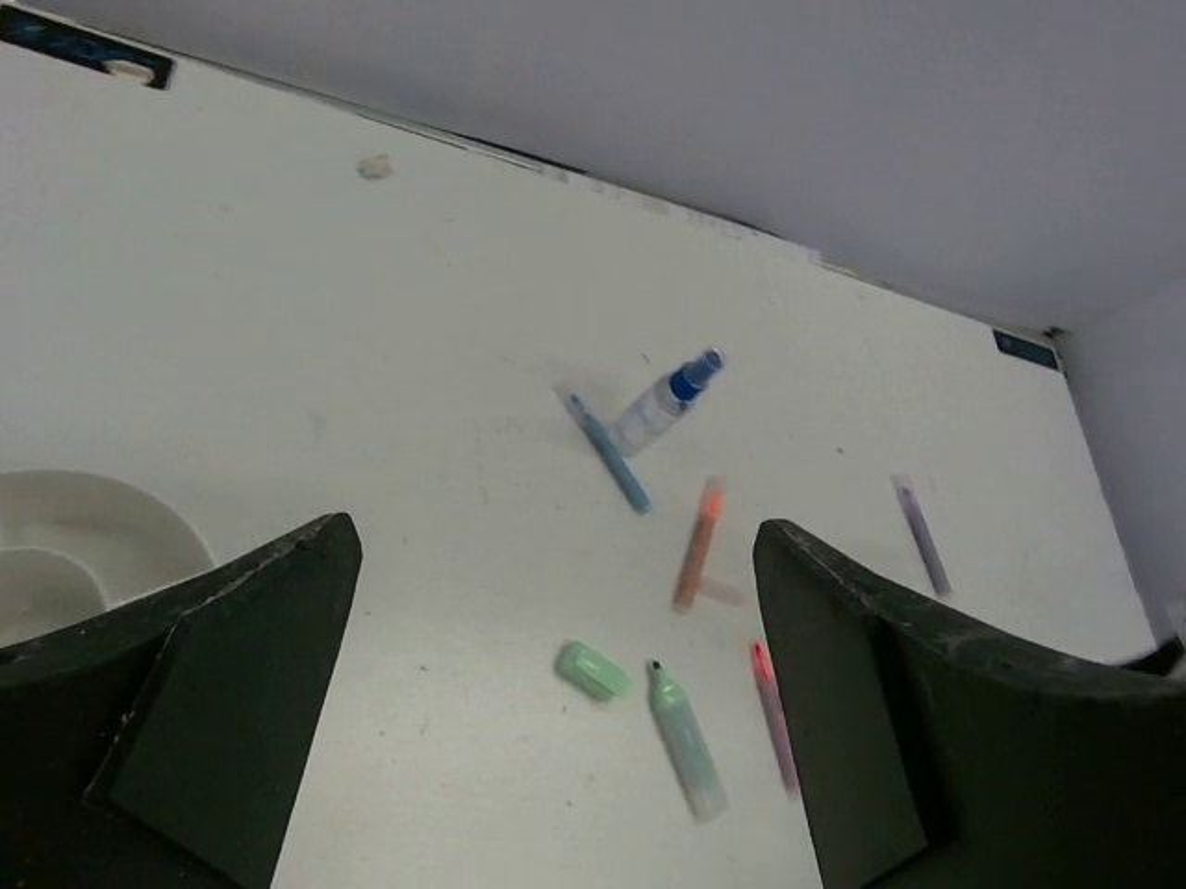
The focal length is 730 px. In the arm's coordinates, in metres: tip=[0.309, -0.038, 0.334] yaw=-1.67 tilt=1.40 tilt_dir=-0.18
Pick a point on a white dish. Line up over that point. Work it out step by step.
White dish: at (102, 528)
Where the gripper would land: (325, 725)
Error right in the image ≈ -0.124 m
Error up in the image ≈ 0.071 m
Image right, in the arm's axes = (cos(yaw), sin(yaw)) = (cos(-1.67), sin(-1.67)) = (-0.099, -0.995)
Image up, in the arm's axes = (-sin(yaw), cos(yaw)) = (0.995, -0.099)
Move = error right × image right + error up × image up = -0.124 × (-0.099, -0.995) + 0.071 × (0.995, -0.099) = (0.083, 0.116) m
Target = tip + move = (0.309, -0.038) + (0.083, 0.116) = (0.392, 0.078) m
Distance to move = √(0.083² + 0.116²) = 0.143 m
Lined up already (within 0.02 m)? 0.143 ≥ 0.02, so no
